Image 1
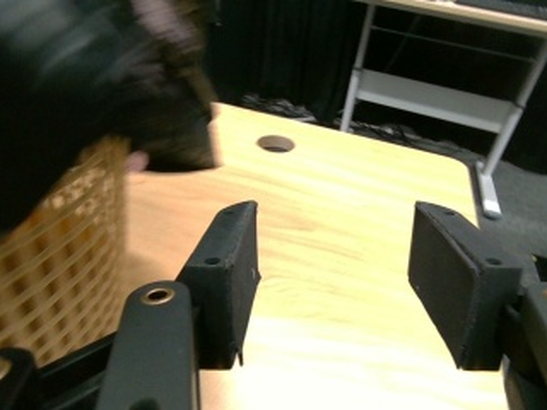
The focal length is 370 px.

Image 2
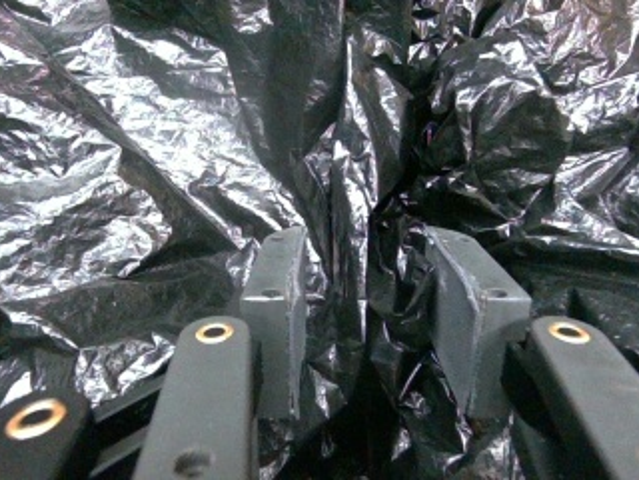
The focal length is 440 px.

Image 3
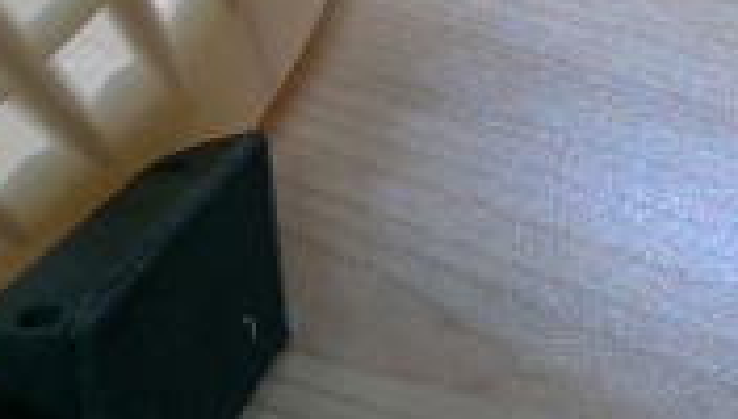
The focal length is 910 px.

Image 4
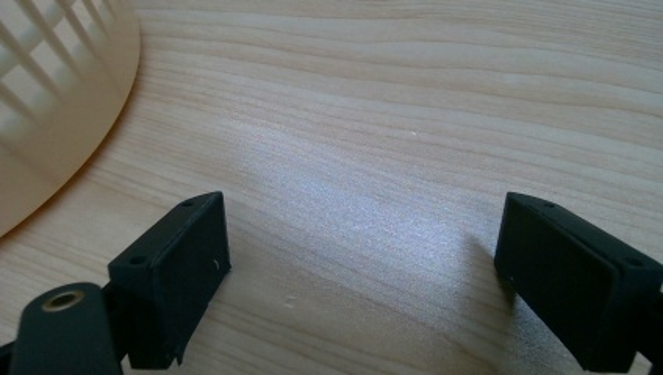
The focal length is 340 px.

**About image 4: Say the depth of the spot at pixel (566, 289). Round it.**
about 0.07 meters

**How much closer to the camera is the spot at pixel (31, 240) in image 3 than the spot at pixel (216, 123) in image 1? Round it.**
0.43 meters

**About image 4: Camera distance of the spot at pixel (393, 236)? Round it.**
about 0.11 meters

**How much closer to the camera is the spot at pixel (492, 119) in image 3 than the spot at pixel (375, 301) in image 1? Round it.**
0.17 meters

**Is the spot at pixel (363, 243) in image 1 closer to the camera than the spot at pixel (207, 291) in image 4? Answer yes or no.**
no

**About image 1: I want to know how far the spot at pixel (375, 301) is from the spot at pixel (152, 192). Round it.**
about 0.24 meters

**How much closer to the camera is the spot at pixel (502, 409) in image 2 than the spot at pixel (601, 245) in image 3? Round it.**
0.02 meters

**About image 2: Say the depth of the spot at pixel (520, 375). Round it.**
about 0.07 meters

